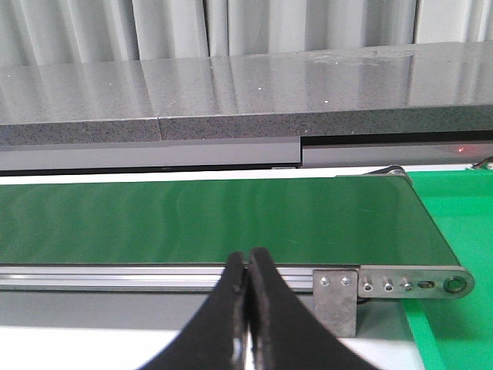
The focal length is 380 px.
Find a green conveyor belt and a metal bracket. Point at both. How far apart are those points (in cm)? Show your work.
Green conveyor belt: at (452, 331), depth ≈ 30.9 cm
Metal bracket: at (334, 285), depth ≈ 29.1 cm
Offset across the image ≈ 10.7 cm
Depth offset = 30.9 - 29.1 = 1.8 cm
Distance = sqrt(offset across the image^2 + depth offset^2) = sqrt(10.7^2 + 1.8^2) = 10.9 cm
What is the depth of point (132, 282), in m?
0.314
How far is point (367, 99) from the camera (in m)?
0.596
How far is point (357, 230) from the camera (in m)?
0.326
